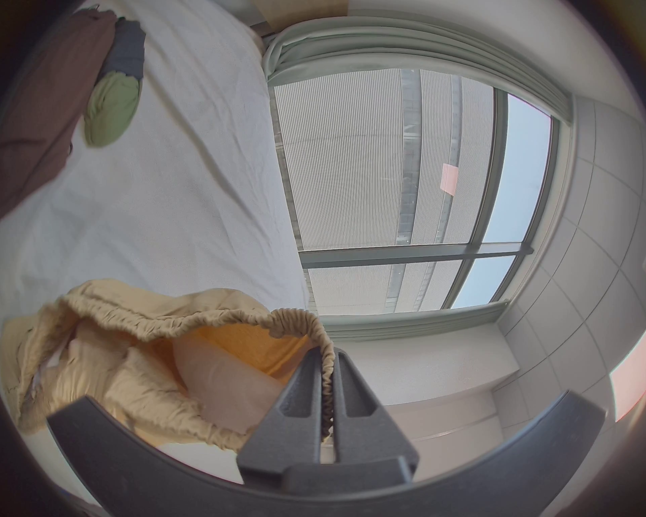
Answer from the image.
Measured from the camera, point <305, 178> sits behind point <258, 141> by 0.472 m.
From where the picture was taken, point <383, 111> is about 0.849 m away.
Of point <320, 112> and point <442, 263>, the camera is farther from point <442, 263>.
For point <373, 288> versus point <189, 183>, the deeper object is point <373, 288>.
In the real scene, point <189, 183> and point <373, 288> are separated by 1.559 m, point to point.
